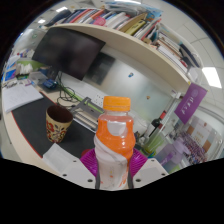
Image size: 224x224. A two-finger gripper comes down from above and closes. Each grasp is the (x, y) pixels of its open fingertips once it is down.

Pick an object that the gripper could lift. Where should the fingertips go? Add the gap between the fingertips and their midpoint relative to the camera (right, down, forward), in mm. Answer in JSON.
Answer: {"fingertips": [[42, 118], [66, 133]], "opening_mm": 90, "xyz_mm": [-166, 40, 201]}

